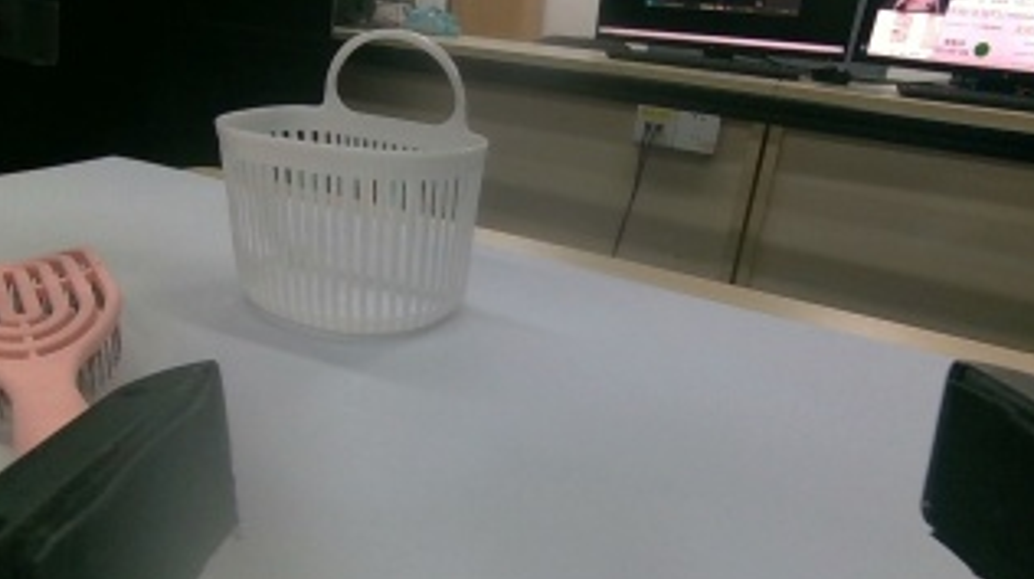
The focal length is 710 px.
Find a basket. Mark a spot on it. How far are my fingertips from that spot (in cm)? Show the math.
Where the fingertips would meet: pixel (568, 389), depth ≈ 11.2 cm
Basket: pixel (351, 184), depth ≈ 31.8 cm
Forward = object depth − fingertip depth = 31.8 − 11.2 = 20.6 cm
Right of the fingertips ≈ -8.0 cm
Down from the fingertips ≈ -7.7 cm
Total distance = √(forward² + right² + down²) = √(20.6² + (-8.0)² + (-7.7)²) = 23.4 cm
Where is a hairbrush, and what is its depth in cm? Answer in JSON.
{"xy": [11, 325], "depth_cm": 27.4}
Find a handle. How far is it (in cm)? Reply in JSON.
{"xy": [400, 34], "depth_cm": 37.3}
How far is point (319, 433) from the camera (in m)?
0.278
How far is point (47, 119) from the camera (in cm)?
103.5
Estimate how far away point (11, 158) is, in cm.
98.5
